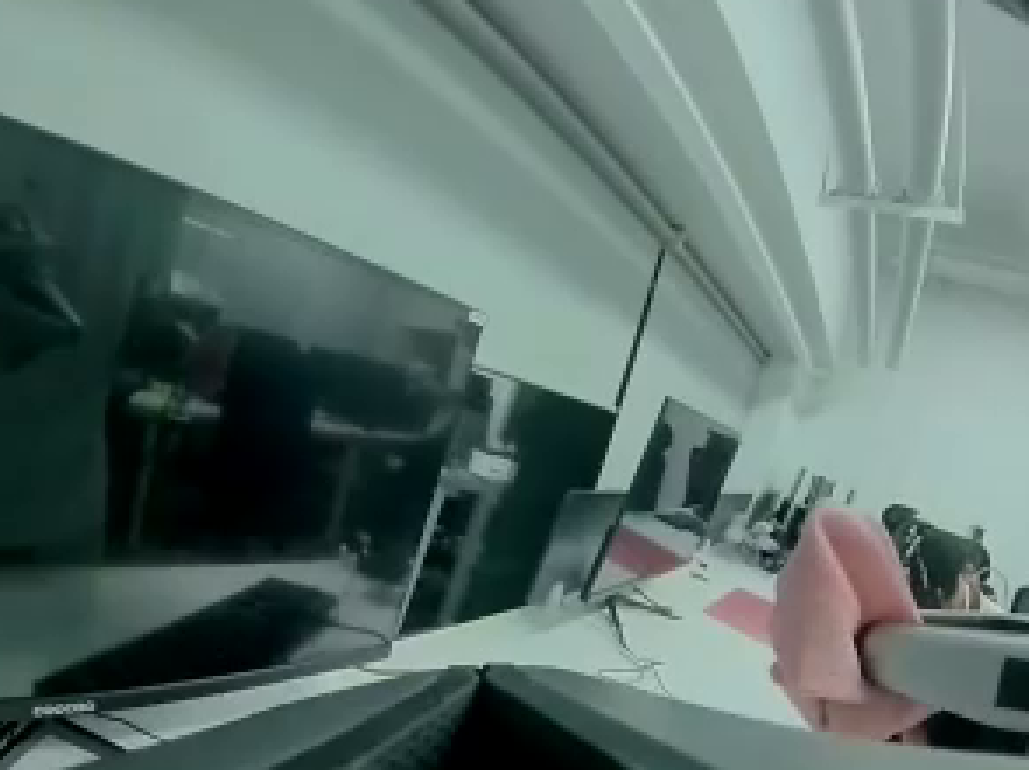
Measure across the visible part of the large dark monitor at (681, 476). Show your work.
True size: about 35.9 cm
Edges: (639, 582), (705, 417)
Size in pixels = sqrt((705 - 639)^2 + (582 - 417)^2) = 178 px
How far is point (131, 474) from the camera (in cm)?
29.5
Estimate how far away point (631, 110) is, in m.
1.029
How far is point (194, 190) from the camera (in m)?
0.281
